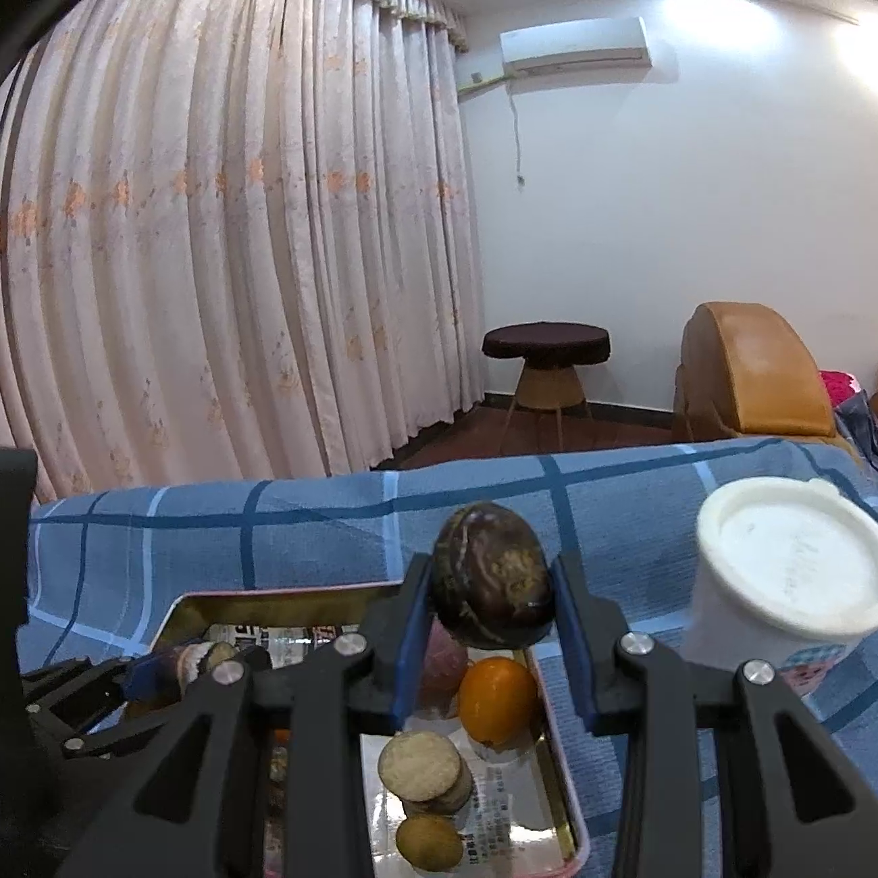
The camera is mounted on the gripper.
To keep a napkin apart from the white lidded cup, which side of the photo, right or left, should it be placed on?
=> left
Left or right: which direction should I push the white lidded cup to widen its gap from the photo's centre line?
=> right
